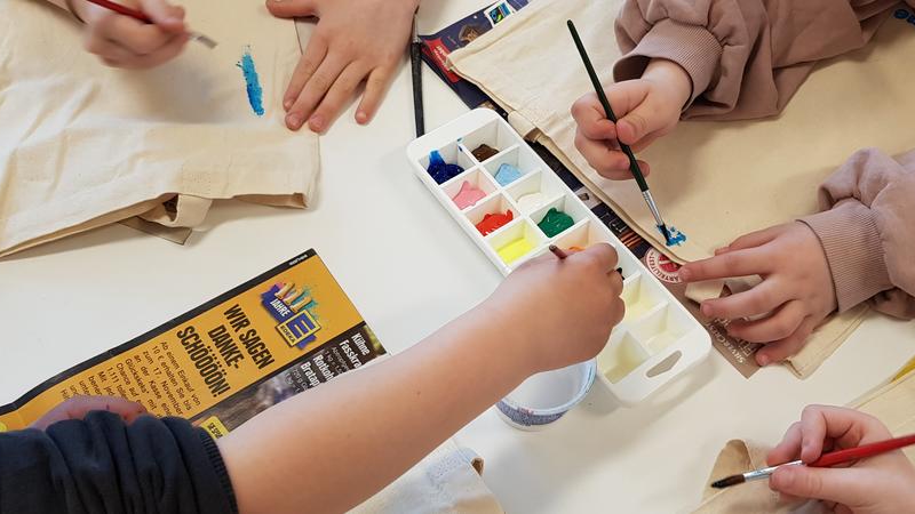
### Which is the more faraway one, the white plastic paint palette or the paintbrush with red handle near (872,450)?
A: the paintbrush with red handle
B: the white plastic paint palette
B

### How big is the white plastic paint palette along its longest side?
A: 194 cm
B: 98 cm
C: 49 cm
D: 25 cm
D

